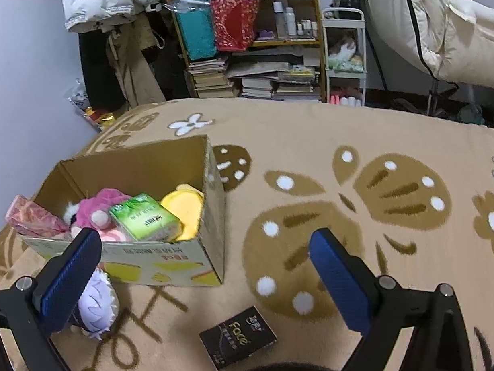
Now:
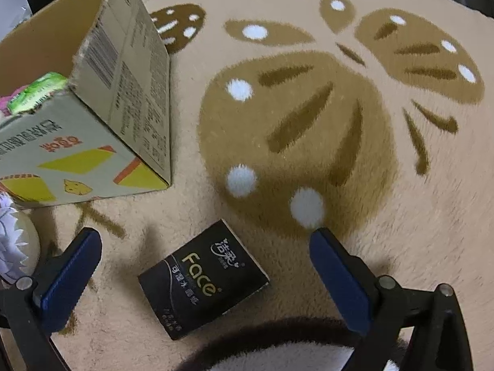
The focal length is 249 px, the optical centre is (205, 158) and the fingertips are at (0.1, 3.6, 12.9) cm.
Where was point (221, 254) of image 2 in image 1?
[252, 324]
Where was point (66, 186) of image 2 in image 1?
[155, 276]
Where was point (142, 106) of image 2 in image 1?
[216, 238]
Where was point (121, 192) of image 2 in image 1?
[189, 284]
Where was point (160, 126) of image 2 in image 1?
[221, 248]
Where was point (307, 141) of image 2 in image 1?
[308, 264]
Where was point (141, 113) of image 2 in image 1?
[216, 243]
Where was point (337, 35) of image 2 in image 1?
[341, 186]
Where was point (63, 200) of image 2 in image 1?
[143, 282]
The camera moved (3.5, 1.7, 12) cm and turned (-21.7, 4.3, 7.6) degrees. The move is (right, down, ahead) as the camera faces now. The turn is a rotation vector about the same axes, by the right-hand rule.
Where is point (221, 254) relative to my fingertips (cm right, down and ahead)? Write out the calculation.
Match in image 1: (252, 324)
Lens distortion: too large to triangulate
Depth by eye ~ 12.7 cm
Right of the camera ~ 0.8 cm
Down from the camera ~ 5.2 cm
From the fingertips = (right, down, depth) - fingertips = (0.8, 5.2, 12.7) - (0.1, 3.6, 12.9) = (0.7, 1.6, -0.2) cm
Would closing now pinch that exact spot? maybe
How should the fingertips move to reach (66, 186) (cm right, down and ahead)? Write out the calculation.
Match in image 1: (155, 276)
Lens distortion: too large to triangulate
Depth by eye ~ 15.7 cm
Right of the camera ~ -9.9 cm
Down from the camera ~ 2.0 cm
From the fingertips = (right, down, depth) - fingertips = (-9.9, 2.0, 15.7) - (0.1, 3.6, 12.9) = (-10.0, -1.6, 2.8) cm
Would closing now pinch that exact spot? no
